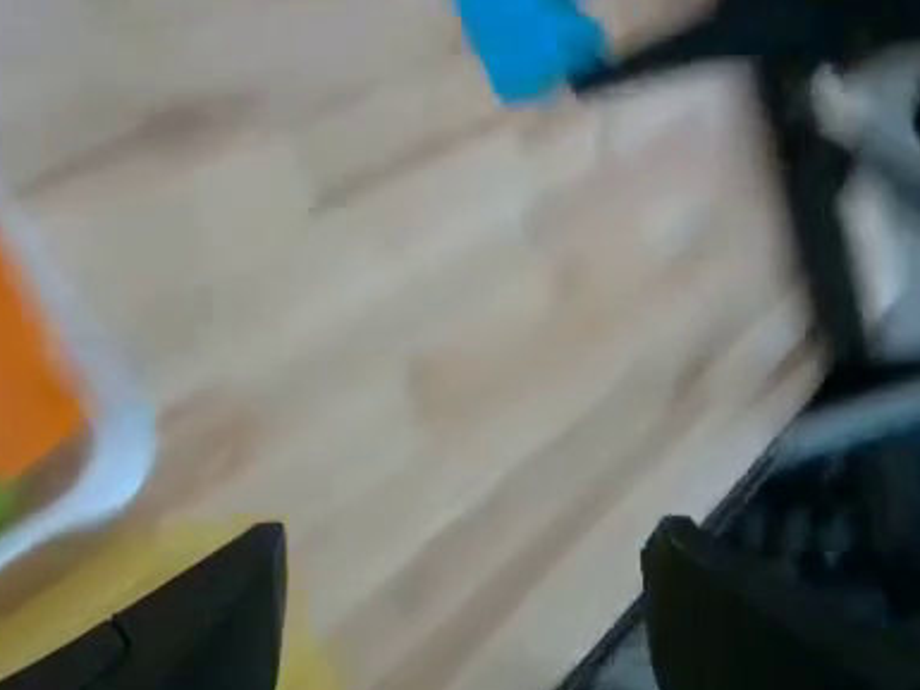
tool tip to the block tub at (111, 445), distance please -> 7 inches
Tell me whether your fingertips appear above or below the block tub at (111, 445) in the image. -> below
